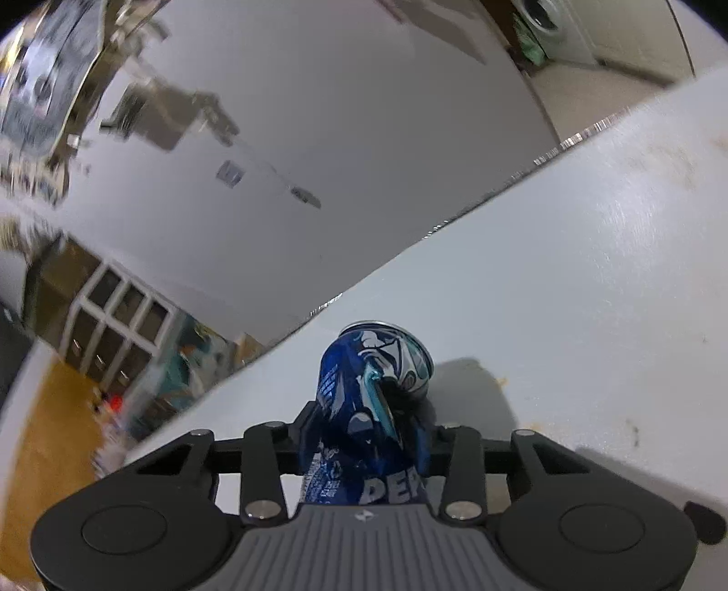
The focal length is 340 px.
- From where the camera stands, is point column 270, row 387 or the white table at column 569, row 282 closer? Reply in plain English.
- The closer one is the white table at column 569, row 282.
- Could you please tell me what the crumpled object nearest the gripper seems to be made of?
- It seems to be made of thin metal.
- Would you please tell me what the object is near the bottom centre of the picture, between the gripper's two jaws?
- It is a crushed drink can.
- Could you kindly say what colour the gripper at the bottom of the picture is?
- Black.
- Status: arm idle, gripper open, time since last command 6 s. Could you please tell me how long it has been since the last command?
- 6 s
